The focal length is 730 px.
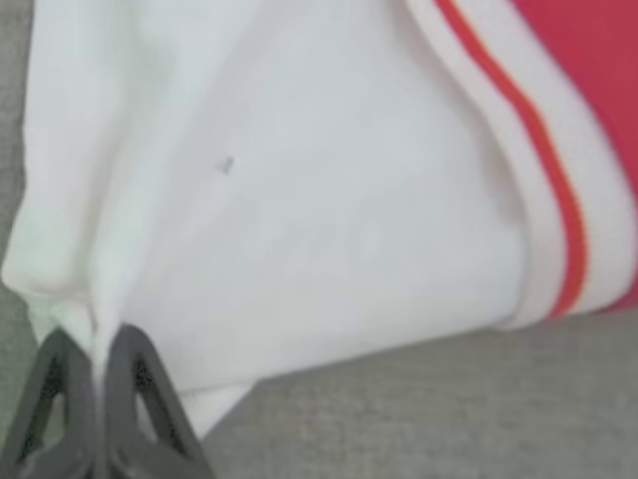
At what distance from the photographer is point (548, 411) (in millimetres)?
130

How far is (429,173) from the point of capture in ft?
0.41

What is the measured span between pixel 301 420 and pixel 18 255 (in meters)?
0.05

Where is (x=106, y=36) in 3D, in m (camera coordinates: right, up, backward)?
(-0.033, 0.033, -0.112)

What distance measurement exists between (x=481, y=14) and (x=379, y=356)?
0.06 metres

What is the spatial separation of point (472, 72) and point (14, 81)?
0.08m

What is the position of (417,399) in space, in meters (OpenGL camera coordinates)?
(0.015, -0.025, -0.124)

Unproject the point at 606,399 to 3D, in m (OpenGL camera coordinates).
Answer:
(0.045, -0.026, -0.134)

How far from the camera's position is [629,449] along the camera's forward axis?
13.3cm

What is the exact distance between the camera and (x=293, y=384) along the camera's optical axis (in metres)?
0.12

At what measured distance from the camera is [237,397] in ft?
0.36

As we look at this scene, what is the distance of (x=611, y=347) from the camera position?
0.452ft

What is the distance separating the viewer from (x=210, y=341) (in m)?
0.11

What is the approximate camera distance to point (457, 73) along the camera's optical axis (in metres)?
0.13

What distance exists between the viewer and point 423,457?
0.12m
